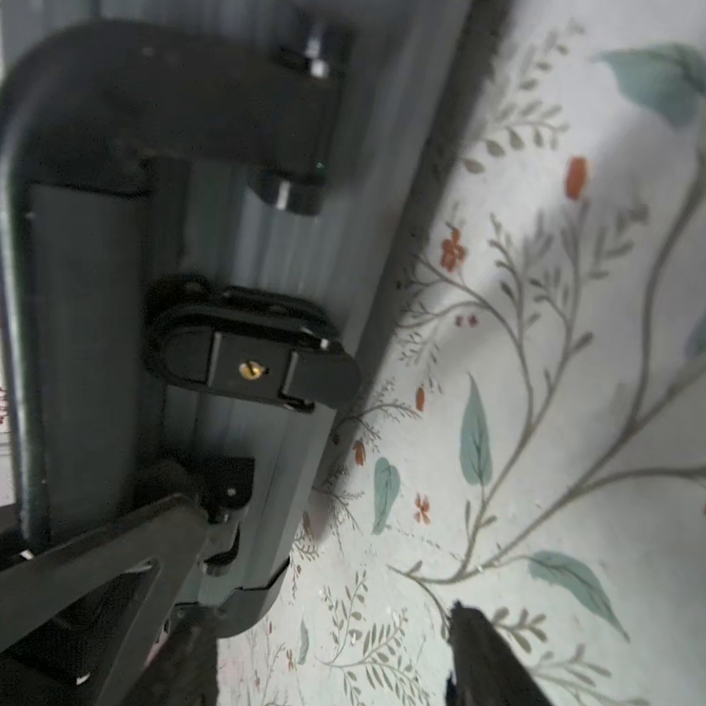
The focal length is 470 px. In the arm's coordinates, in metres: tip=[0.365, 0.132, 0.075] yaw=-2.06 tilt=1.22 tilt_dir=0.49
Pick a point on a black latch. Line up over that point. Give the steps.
Black latch: at (234, 341)
Spot straight below the gripper: (561, 592)
Error right in the image ≈ -0.034 m
Error up in the image ≈ 0.060 m
Image right, in the arm's axes = (cos(yaw), sin(yaw)) = (cos(-2.06), sin(-2.06)) = (-0.470, -0.883)
Image up, in the arm's axes = (-sin(yaw), cos(yaw)) = (0.883, -0.470)
Move = error right × image right + error up × image up = -0.034 × (-0.470, -0.883) + 0.060 × (0.883, -0.470) = (0.069, 0.002) m
New position = tip + move = (0.365, 0.132) + (0.069, 0.002) = (0.434, 0.134) m
Distance to move = √(0.069² + 0.002²) = 0.069 m
Lined up before the move (within 0.02 m)? 0.069 ≥ 0.02, so no
